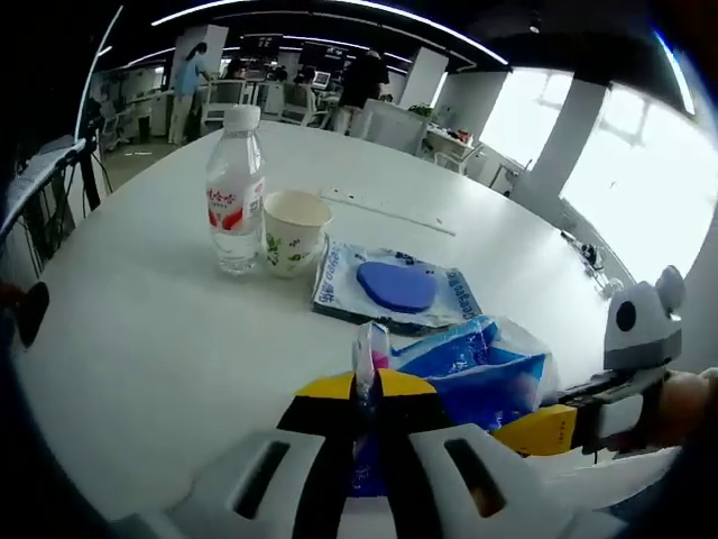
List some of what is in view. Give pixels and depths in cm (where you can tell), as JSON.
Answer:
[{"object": "pouch", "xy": [392, 289], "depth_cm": 28.8}, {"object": "bench", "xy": [146, 326]}]

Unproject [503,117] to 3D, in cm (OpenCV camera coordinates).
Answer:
(231.6, -253.7, 291.1)

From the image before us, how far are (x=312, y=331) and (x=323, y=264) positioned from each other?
7.9cm

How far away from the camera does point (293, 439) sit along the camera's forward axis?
5.7cm

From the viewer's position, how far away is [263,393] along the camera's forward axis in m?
0.166

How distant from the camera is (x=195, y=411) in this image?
0.423 ft

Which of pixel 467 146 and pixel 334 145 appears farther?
pixel 467 146

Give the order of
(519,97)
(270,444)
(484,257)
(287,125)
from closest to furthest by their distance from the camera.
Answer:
1. (270,444)
2. (484,257)
3. (287,125)
4. (519,97)

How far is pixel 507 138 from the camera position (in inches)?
112.10

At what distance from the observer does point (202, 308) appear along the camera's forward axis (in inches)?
7.85

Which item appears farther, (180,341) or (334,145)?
(334,145)

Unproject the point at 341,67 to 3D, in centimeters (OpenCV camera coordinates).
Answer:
(-33.9, -274.1, 238.8)

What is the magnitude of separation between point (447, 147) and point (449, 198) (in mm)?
3000

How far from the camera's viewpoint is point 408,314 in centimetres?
27.2

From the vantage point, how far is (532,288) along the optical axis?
1.443ft

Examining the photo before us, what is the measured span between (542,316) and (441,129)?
3572mm

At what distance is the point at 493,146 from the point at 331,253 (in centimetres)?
416.3

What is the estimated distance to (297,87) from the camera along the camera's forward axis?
196.7 cm
